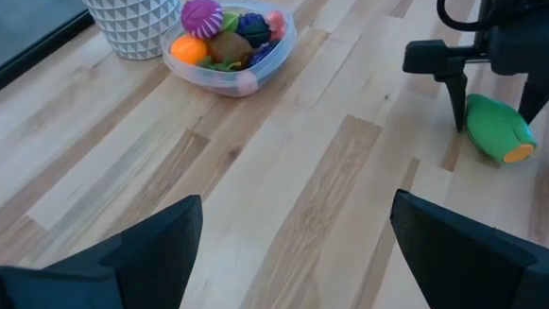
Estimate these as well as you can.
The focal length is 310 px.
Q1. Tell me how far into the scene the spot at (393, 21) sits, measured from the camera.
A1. 49.5 cm

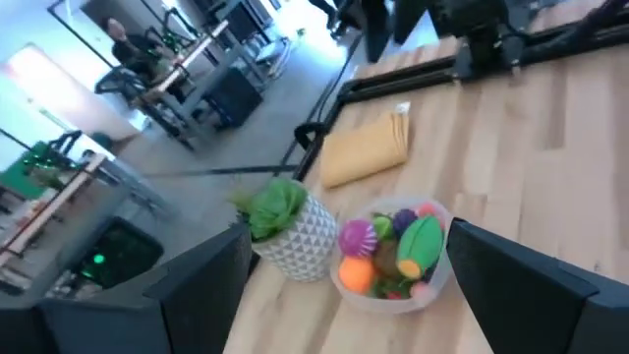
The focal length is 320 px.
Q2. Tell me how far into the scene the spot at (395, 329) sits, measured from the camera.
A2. 41.6 cm

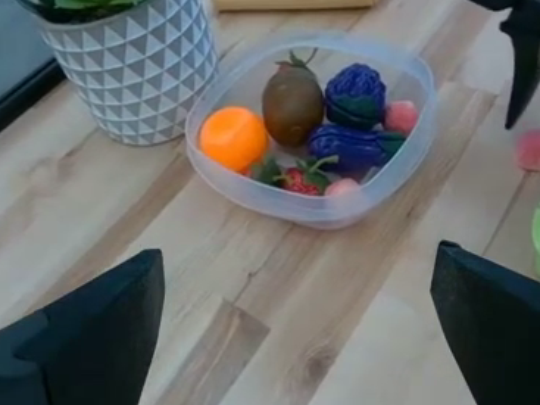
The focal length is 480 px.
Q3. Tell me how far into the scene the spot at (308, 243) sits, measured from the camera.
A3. 34.2 cm

